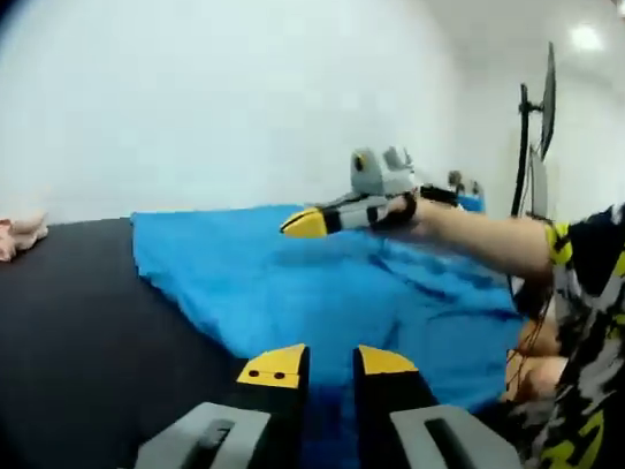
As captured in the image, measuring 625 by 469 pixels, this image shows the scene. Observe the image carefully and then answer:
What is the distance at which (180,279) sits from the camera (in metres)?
0.223

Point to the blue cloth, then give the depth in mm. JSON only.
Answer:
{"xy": [334, 290], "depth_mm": 252}

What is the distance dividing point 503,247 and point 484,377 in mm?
202

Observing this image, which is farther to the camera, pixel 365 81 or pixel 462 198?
pixel 462 198

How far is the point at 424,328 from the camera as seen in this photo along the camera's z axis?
193mm

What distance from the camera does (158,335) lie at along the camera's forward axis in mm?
150

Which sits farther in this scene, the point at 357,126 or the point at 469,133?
the point at 469,133

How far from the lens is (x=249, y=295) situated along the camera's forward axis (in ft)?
0.723

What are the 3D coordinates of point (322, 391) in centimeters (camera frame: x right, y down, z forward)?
(0.5, 9.1, 12.1)

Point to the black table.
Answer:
(81,309)

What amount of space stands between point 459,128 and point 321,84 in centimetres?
184.0

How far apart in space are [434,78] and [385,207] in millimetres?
1682

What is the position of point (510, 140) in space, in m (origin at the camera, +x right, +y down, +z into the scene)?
(1.858, -0.920, 1.610)

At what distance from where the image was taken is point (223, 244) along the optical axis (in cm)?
35.9

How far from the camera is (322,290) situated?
24.9 cm

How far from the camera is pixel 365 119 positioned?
0.965 metres

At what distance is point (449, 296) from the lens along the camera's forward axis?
259 millimetres

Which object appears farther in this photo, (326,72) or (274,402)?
(326,72)

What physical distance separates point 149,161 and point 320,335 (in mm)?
577
